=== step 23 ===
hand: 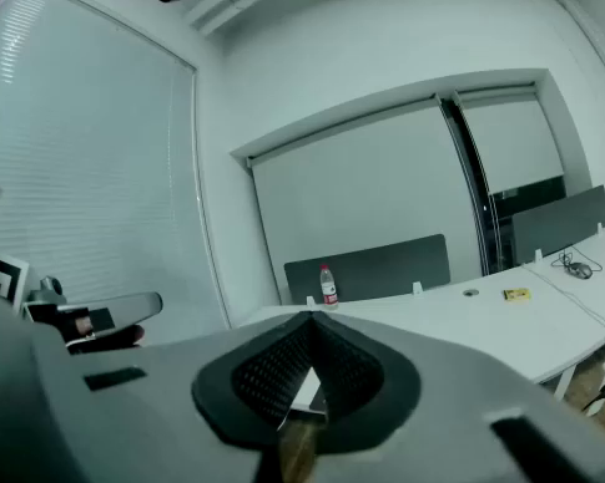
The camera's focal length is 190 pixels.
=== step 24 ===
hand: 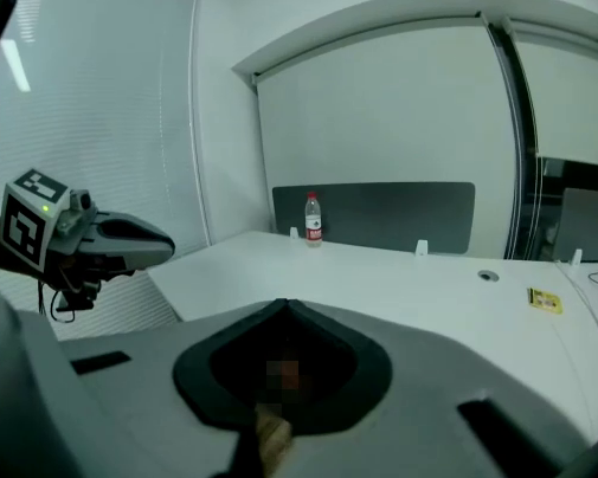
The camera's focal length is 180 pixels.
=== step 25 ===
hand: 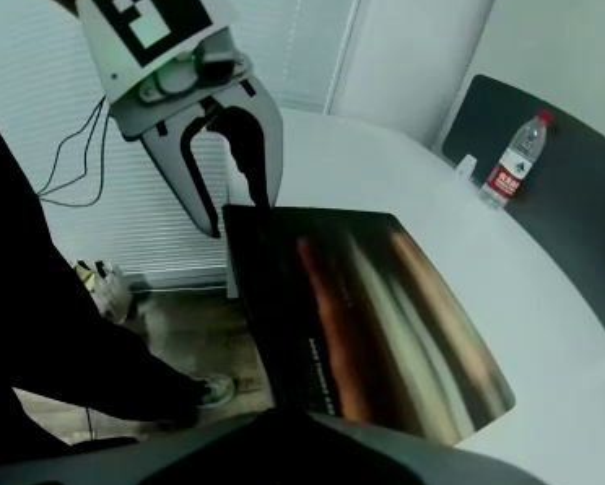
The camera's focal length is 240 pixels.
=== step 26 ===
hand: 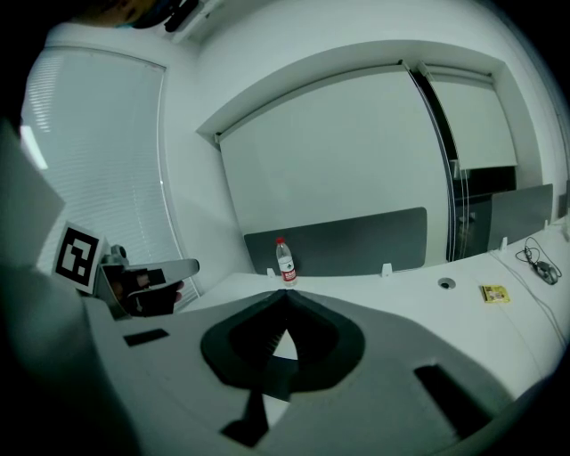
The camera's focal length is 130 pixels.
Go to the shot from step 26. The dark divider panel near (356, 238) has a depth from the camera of 46.7 cm.
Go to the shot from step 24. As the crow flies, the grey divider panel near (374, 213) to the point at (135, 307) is 111.1 cm.
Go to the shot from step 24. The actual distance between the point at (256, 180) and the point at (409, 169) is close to 87.8 cm.
